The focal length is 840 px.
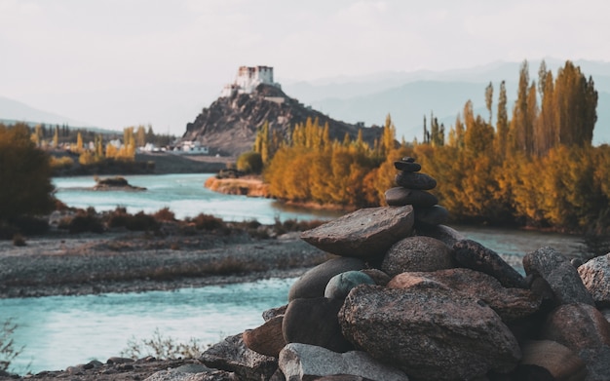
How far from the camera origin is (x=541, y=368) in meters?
8.62

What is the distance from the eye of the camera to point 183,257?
36344 mm

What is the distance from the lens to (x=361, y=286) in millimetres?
8742

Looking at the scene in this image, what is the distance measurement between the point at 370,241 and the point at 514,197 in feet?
153

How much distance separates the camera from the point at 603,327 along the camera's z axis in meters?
9.18

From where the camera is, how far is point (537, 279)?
31.9 ft

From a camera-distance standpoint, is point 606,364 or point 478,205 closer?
point 606,364

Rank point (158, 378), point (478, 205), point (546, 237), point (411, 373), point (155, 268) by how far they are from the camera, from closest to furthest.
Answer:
1. point (411, 373)
2. point (158, 378)
3. point (155, 268)
4. point (546, 237)
5. point (478, 205)

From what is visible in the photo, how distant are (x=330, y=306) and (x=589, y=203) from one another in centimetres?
4310

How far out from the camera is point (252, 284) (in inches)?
1233

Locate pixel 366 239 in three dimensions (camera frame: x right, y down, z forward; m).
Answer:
(0.73, 0.58, 9.98)

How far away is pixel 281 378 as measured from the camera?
357 inches

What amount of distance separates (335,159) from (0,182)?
3910 centimetres

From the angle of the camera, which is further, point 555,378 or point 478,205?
point 478,205

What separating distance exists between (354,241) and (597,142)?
47821 millimetres

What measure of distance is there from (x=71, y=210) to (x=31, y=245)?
65.0 ft

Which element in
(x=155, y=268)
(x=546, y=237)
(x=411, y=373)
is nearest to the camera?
(x=411, y=373)

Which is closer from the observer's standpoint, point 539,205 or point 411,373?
point 411,373

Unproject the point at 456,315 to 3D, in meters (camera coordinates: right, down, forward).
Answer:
(1.49, 1.23, 8.33)

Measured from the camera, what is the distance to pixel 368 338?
8.48 meters

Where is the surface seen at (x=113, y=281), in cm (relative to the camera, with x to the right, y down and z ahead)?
(-713, 338, 3145)

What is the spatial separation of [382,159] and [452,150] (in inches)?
702

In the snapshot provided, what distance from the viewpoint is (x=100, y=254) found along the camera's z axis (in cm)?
3619
